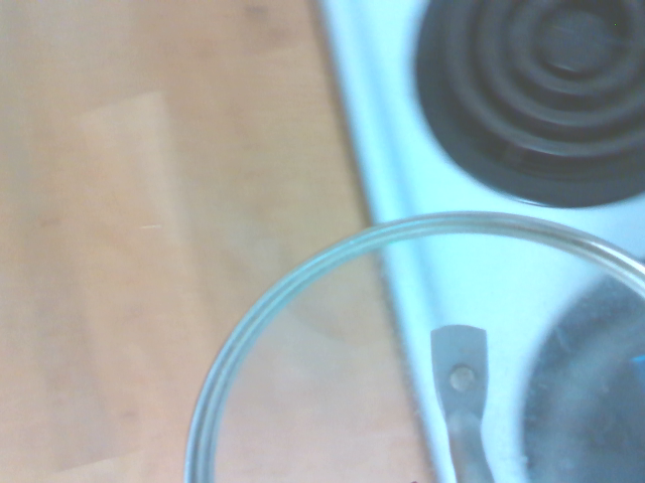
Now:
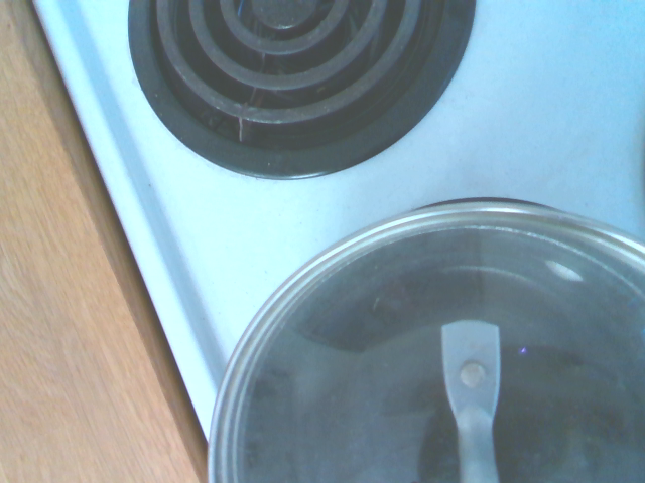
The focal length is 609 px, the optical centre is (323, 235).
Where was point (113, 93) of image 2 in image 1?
[391, 102]
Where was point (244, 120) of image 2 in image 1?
[518, 146]
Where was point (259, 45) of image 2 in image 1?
[545, 81]
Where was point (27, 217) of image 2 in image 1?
[292, 204]
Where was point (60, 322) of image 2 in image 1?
[315, 308]
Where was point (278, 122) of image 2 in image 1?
[556, 154]
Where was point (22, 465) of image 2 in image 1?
[256, 439]
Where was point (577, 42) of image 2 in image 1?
out of view
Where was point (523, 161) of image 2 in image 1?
out of view
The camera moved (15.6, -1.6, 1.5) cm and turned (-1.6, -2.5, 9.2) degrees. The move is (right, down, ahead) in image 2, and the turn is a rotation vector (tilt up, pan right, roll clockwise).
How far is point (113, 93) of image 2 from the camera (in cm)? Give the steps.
Match in image 1: (391, 102)
Lens distortion: small
Without the rotation = (391, 102) rotated by (1.6, 2.5, -9.2) degrees = (395, 72)
Shift in x = 395 - 113 = 282 px
Pixels from centre = 395 - 323 = 72 px
Depth = (focal length * move right - pixels from centre * move ahead) / shift = (609 * 15.6 - 72 * 1.5) / 282 = (9500.4 - 108) / 282 = 9392.4 / 282 = 33.3 cm
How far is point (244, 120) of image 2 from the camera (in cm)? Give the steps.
Match in image 1: (518, 146)
Lens distortion: small
Without the rotation = (518, 146) rotated by (1.6, 2.5, -9.2) degrees = (530, 94)
Shift in x = 530 - 244 = 286 px
Pixels from centre = 530 - 323 = 207 px
Depth = (focal length * move right - pixels from centre * move ahead) / shift = (609 * 15.6 - 207 * 1.5) / 286 = (9500.4 - 310.5) / 286 = 9189.9 / 286 = 32.1 cm
